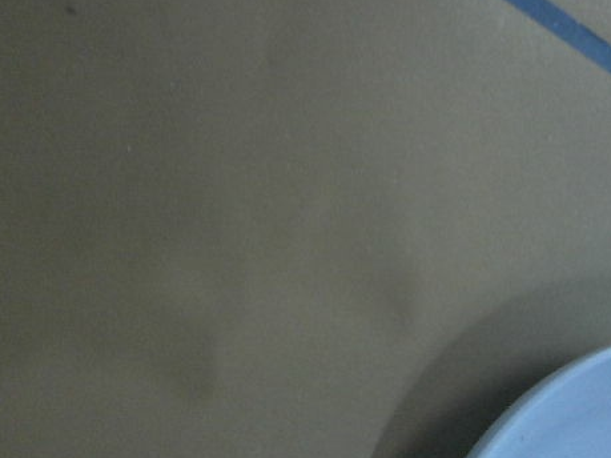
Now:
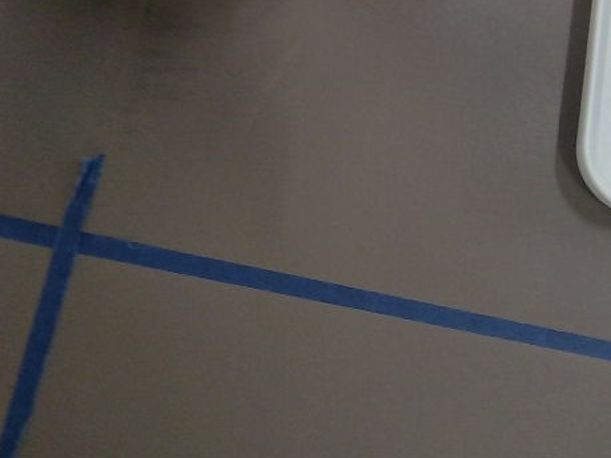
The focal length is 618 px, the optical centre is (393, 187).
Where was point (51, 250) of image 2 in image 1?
out of view
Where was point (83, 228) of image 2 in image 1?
out of view
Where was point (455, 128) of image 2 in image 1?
out of view
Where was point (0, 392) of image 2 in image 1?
out of view
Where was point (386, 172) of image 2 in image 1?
out of view
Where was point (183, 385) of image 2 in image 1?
out of view
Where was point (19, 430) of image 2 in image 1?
out of view
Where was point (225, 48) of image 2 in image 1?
out of view
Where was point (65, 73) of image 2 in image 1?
out of view
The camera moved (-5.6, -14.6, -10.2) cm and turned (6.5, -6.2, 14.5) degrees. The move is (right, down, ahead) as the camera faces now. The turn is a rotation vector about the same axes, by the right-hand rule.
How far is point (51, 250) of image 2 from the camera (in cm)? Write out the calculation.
Same point in image 1: out of view, so can't triangulate
Estimated depth ≈ 28.2 cm
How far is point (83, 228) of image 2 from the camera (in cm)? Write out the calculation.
Same point in image 1: out of view, so can't triangulate
Estimated depth ≈ 28.7 cm
